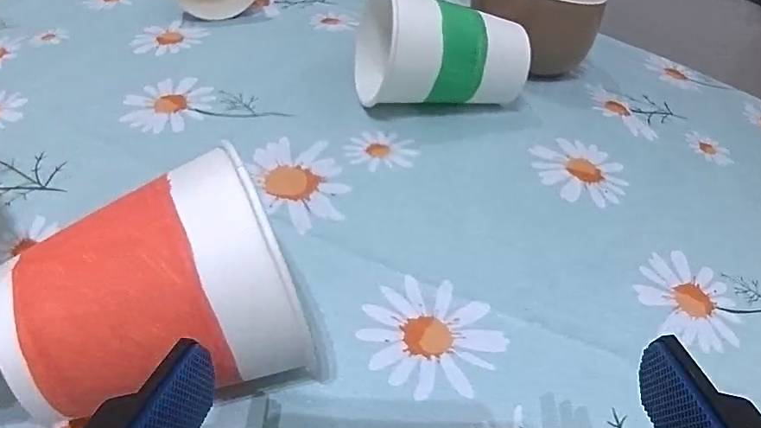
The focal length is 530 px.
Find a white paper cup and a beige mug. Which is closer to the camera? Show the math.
White paper cup: at (419, 49), depth ≈ 27.2 cm
Beige mug: at (553, 3), depth ≈ 32.1 cm
Comparison: 27.2 < 32.1
Closer: white paper cup
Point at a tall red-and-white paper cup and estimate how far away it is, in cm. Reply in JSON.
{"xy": [87, 311], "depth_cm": 12.0}
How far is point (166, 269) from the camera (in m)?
0.127
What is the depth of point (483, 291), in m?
0.216
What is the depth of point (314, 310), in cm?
19.6
